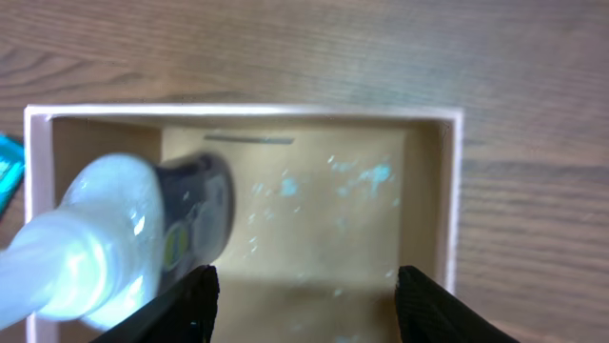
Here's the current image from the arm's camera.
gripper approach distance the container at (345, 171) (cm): 12.8
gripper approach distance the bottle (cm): 1.0
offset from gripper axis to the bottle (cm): left 6.8 and up 0.3
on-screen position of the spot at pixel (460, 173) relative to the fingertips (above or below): above
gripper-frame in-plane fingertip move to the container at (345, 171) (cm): right 3.1 and down 2.2
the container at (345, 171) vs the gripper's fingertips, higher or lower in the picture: higher
